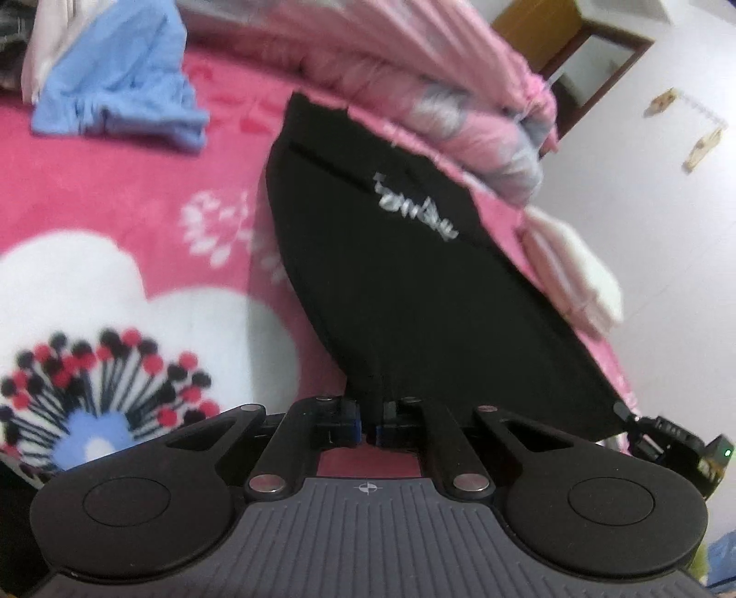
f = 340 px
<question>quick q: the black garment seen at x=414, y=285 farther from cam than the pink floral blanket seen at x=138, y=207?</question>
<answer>yes</answer>
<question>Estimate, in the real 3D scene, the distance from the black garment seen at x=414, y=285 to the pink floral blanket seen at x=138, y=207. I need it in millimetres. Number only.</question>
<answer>242</answer>
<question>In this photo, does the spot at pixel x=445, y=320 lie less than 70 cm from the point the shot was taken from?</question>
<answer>yes</answer>
